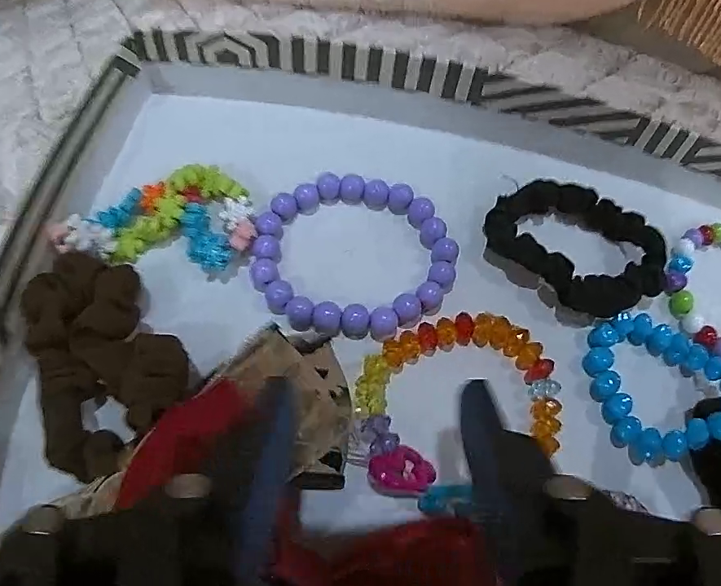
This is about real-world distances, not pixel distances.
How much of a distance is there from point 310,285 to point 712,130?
24.4 cm

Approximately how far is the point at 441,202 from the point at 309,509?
119 millimetres

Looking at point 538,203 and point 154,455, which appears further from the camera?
point 538,203

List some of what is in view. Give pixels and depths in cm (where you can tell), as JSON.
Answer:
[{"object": "striped tray", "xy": [543, 100], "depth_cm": 17.7}, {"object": "purple bracelet", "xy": [353, 263]}, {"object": "amber bead bracelet", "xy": [465, 334]}]

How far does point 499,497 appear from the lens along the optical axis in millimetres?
81

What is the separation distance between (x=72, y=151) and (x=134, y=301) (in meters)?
0.065

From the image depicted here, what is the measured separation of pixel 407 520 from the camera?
0.142 metres

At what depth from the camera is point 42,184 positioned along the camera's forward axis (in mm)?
147

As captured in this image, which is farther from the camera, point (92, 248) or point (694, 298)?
point (694, 298)

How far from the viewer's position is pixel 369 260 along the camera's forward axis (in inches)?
6.94

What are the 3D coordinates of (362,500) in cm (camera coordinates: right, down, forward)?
(0.0, 6.3, 14.4)

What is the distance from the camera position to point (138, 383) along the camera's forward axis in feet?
0.445

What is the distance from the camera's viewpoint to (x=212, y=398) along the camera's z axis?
11.7 centimetres

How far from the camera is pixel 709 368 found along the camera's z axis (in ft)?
0.513

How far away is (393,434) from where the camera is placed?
149 millimetres

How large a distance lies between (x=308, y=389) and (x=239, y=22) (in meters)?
0.206

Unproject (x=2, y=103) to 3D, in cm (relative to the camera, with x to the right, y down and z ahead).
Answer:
(-19.7, -10.1, 21.0)
